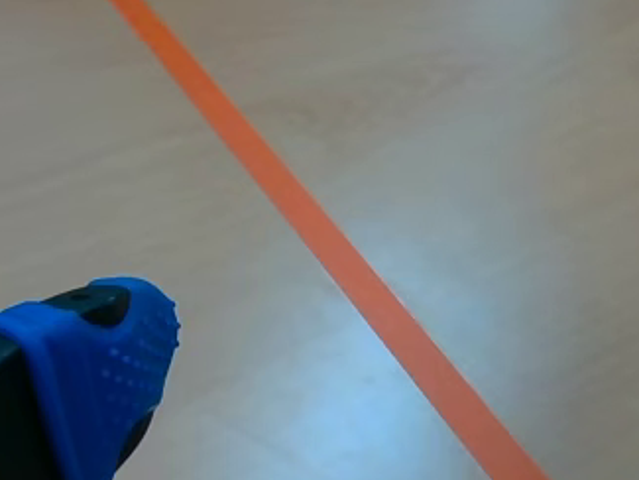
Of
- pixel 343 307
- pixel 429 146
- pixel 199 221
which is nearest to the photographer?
pixel 343 307

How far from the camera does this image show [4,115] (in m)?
0.44

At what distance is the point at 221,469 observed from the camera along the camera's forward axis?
301 millimetres

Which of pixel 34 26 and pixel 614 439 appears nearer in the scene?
pixel 614 439

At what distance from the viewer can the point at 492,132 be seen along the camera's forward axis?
433 millimetres

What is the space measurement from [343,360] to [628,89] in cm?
26.9

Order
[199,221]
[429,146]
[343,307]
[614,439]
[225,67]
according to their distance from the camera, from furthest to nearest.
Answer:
[225,67]
[429,146]
[199,221]
[343,307]
[614,439]

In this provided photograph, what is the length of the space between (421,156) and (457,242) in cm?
6.4

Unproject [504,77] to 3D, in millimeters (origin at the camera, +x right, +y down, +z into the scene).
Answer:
(113, -99, 467)

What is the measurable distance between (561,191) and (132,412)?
33.9 centimetres

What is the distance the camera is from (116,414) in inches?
4.01

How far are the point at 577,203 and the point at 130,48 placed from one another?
0.907ft

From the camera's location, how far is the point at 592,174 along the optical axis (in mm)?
412

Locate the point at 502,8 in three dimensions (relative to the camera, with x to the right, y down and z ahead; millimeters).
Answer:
(124, -156, 519)

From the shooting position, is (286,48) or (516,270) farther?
(286,48)

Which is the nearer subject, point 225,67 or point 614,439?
point 614,439

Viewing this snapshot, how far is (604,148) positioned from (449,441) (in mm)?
211

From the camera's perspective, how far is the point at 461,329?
0.34 meters

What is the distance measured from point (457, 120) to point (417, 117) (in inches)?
0.89

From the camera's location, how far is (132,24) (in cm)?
49.9

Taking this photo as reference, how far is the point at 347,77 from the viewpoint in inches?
18.26

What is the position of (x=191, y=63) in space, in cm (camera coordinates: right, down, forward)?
(-7.3, -10.3, 47.3)

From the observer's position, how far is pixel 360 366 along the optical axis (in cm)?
33.1
